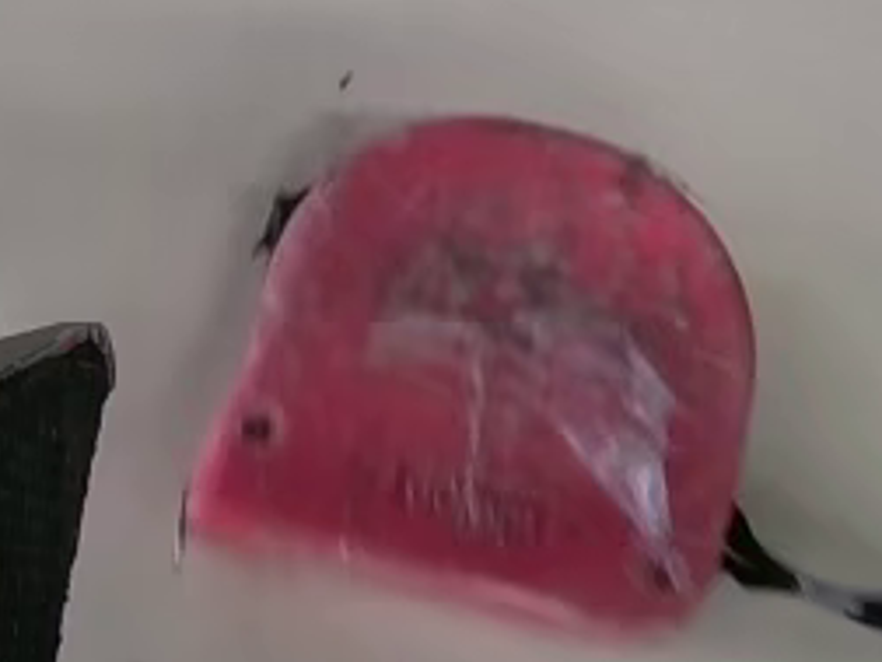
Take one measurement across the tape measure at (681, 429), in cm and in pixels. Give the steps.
Real span: about 4.4 cm
Edges: (635, 631), (724, 246)
Apparent span = sqrt((724 - 635)^2 + (631 - 246)^2) = 395 px
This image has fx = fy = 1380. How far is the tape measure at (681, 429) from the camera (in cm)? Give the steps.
Depth = focal length * real span / apparent span = 1380 * 4.4 / 395 = 15.4 cm
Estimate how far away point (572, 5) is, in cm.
18.7
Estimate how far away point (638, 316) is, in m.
0.153
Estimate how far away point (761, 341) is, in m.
0.175
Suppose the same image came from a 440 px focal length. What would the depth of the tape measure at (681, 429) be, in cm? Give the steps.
Depth = focal length * real span / apparent span = 440 * 4.4 / 395 = 4.9 cm
